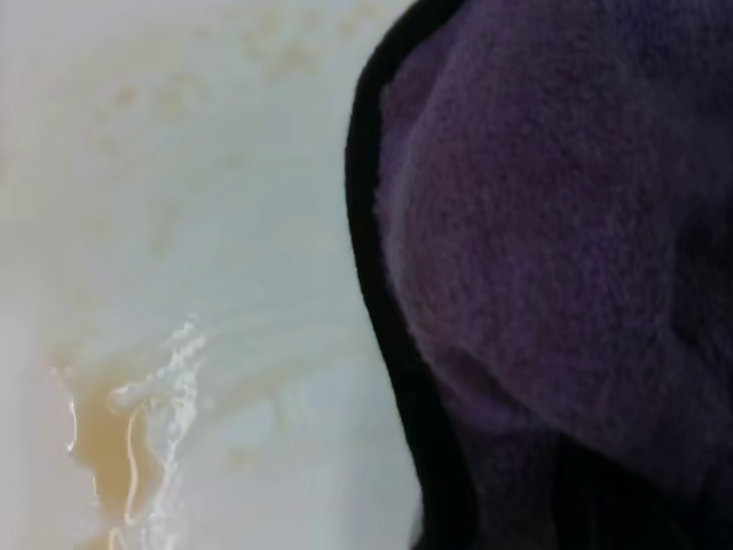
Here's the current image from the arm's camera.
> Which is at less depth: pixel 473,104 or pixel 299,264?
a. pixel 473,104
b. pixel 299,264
a
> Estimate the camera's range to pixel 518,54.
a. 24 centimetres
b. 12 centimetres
b
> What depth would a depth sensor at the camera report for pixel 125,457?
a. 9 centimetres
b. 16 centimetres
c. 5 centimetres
b
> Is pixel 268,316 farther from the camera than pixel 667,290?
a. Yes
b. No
a
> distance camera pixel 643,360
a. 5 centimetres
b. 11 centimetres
b
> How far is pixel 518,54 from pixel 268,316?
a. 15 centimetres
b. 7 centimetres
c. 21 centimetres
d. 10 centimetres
b
